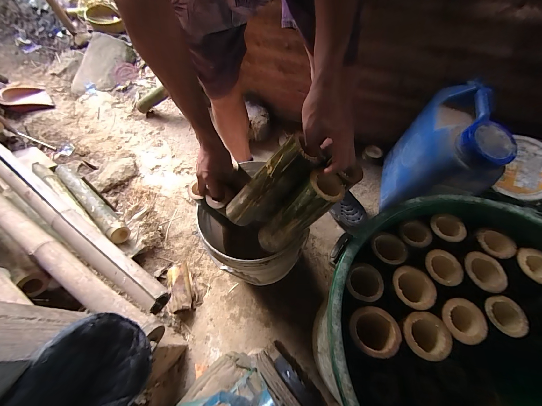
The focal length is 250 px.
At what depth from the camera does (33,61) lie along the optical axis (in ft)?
6.152

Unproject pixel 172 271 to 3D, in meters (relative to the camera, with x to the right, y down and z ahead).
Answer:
(-0.345, 0.240, 0.880)

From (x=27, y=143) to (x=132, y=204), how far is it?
769 millimetres

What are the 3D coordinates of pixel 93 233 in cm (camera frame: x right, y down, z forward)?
(-40.2, 6.8, 56.9)

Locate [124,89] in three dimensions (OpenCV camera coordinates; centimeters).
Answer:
(-91.5, -70.9, 156.1)

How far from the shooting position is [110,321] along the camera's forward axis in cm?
34.4

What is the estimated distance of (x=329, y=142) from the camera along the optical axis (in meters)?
0.429

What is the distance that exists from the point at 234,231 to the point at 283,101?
24.05 inches

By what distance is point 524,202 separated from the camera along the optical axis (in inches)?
29.41

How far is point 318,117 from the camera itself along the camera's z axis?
0.367m

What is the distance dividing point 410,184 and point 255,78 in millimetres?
722

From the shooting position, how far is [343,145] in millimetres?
375

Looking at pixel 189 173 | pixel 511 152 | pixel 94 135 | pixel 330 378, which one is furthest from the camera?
pixel 94 135

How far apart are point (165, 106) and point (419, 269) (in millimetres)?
1471

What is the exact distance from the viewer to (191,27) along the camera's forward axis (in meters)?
0.515

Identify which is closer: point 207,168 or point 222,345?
point 207,168

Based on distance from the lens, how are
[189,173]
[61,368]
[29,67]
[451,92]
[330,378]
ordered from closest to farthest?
1. [61,368]
2. [330,378]
3. [451,92]
4. [189,173]
5. [29,67]

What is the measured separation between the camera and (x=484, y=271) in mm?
418

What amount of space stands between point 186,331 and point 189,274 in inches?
7.26

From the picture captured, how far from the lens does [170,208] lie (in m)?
1.050

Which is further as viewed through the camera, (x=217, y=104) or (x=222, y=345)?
(x=222, y=345)

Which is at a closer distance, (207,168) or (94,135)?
(207,168)

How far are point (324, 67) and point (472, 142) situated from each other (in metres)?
0.480
